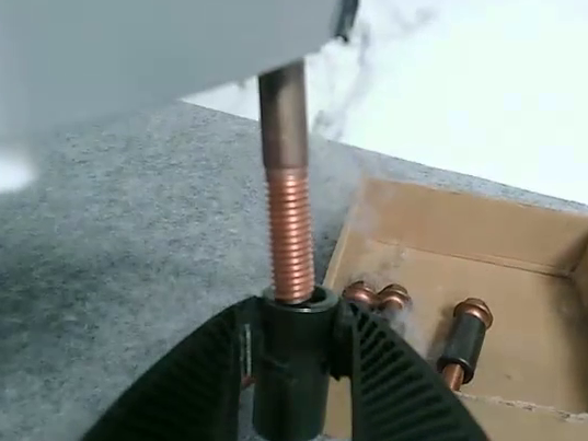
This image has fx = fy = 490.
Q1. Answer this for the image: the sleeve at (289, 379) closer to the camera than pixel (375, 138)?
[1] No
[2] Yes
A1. [2]

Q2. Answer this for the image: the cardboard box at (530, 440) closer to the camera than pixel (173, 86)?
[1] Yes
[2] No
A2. [2]

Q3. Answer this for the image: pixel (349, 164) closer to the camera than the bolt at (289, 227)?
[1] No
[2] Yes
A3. [1]

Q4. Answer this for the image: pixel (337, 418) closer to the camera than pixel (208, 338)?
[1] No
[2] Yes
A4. [1]

